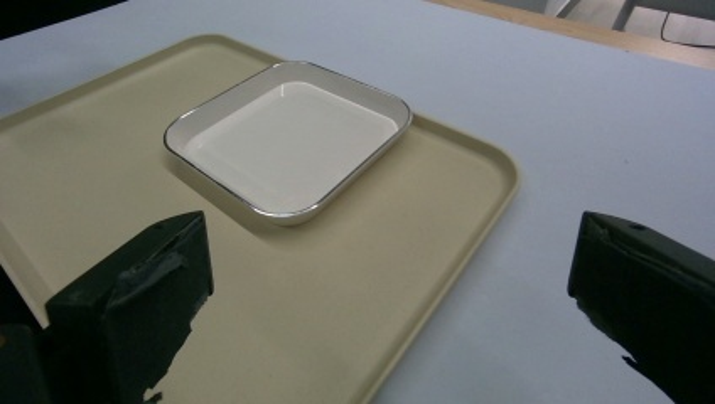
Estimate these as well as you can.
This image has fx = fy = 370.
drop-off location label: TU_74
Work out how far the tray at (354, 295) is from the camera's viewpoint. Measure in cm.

Depth: 20 centimeters.

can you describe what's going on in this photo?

a shallow white dish with a shiny metallic-looking rim sits on a larger beige tray, on a pale table. two dark gripper fingers with ragged edges reach in from the bottom corners.

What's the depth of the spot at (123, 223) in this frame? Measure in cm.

25 centimeters from the camera.

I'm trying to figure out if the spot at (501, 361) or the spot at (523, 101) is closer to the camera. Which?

The spot at (501, 361) is closer to the camera.

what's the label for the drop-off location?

the drop-off location label is TU_74.

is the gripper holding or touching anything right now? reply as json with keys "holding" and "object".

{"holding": false, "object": null}

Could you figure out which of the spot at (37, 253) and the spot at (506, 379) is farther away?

That would be the spot at (37, 253).

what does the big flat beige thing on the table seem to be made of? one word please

plastic

